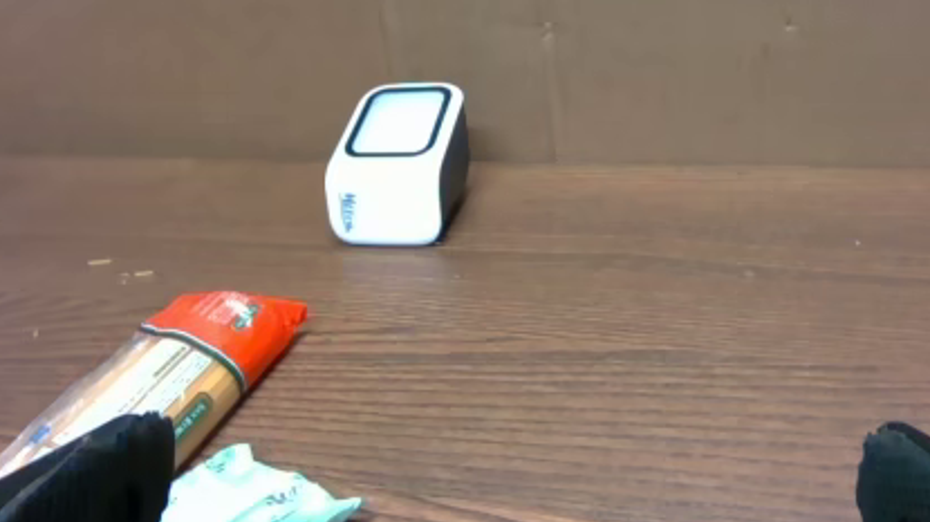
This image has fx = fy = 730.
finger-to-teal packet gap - 24.4cm
